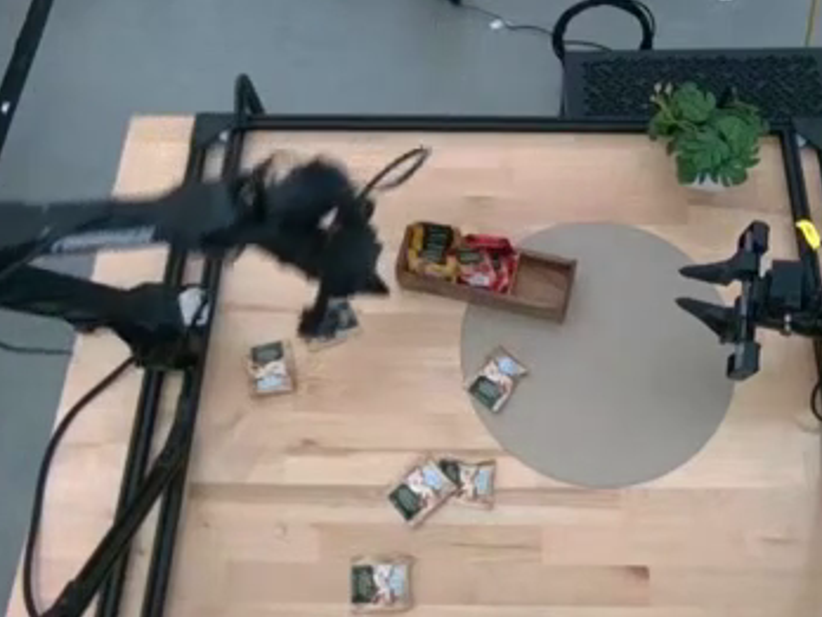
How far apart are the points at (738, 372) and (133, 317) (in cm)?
69.0
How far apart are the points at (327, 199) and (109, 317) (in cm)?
30.6
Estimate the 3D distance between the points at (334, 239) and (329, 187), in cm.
8.4
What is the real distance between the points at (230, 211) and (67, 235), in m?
0.145
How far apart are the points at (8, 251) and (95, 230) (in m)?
0.073
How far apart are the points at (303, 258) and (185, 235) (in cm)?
13.1
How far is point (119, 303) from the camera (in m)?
0.867
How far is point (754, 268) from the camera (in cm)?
86.0
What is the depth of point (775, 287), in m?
0.792
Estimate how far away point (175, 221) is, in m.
0.734
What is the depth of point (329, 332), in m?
0.847
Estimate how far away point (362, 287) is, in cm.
90.8
